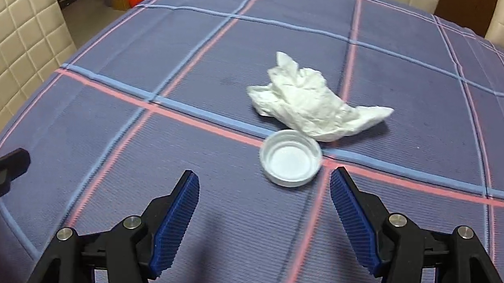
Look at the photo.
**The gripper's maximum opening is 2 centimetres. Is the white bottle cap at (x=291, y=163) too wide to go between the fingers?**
Yes.

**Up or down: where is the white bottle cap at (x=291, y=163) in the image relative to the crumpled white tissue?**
Down.

